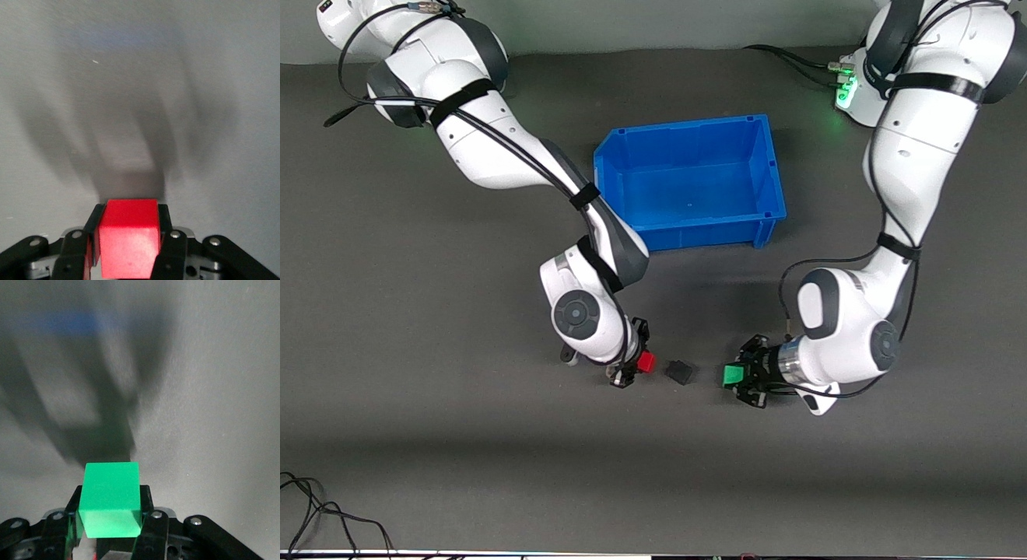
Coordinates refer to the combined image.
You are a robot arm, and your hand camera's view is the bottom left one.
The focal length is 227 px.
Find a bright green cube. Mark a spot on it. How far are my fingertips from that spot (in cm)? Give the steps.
Where the fingertips would meet: at (113, 507), depth: about 16.4 cm
Bright green cube: at (111, 499), depth: about 13.3 cm
Forward = object depth - fingertip depth = 13.3 - 16.4 = -3.1 cm
Right of the fingertips: about 0.1 cm
Down from the fingertips: about -1.7 cm
Straight-line distance = sqrt(forward^2 + right^2 + down^2) = sqrt((-3.1)^2 + 0.1^2 + (-1.7)^2) = 3.5 cm
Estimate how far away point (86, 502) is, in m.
0.13
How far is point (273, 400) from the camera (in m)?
0.14
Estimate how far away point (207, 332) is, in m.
0.11
